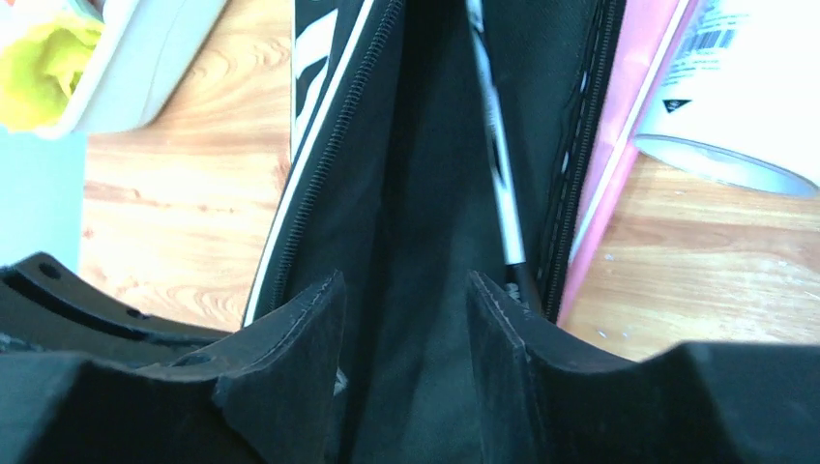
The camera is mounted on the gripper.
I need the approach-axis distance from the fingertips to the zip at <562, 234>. In the pointing direction, the distance still to close between the jaws and the zip at <562, 234> is 3.9 cm.
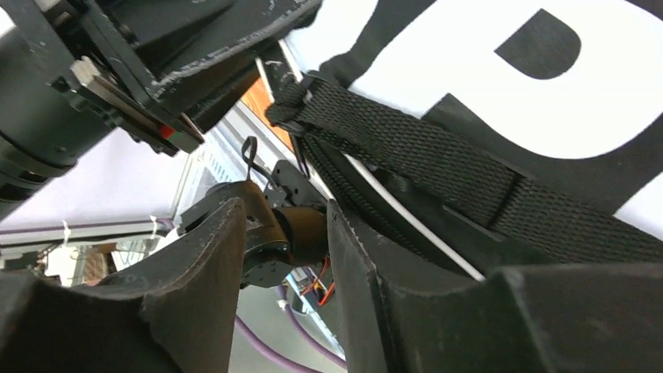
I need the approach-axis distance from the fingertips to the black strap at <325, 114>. In the pointing direction, the distance still to close between the jaws and the black strap at <325, 114> is 1.4 cm.
